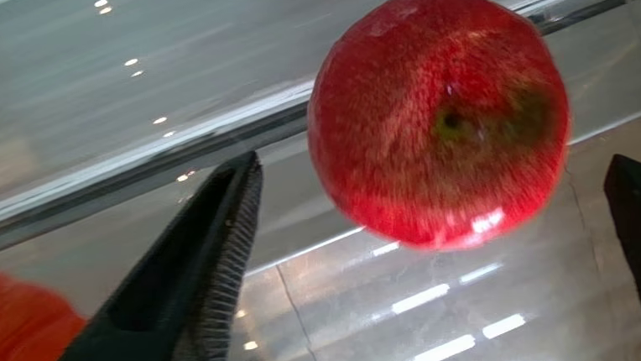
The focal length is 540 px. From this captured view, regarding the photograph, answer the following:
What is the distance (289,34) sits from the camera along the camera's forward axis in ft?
0.73

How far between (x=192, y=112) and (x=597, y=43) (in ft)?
0.62

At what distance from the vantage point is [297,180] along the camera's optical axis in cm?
27.1

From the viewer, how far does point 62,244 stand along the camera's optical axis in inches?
10.92

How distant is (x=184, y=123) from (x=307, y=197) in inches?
2.77

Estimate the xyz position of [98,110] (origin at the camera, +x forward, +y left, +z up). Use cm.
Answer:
(22.8, 8.7, 2.8)

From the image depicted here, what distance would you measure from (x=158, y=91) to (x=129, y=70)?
0.01 metres

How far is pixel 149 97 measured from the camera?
228 mm

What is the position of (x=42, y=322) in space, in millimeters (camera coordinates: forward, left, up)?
(185, 88, -46)

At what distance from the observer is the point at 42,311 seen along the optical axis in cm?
18.7

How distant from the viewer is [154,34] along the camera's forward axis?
221mm

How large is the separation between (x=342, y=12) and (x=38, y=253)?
185mm

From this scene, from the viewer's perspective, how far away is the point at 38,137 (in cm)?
22.9

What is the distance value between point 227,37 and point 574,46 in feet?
0.53

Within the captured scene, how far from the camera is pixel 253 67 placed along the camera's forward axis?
0.23 metres

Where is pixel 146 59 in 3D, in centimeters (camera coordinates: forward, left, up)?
(22.3, 6.7, 4.8)

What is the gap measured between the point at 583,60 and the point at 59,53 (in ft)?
0.74

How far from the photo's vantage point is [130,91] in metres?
0.23
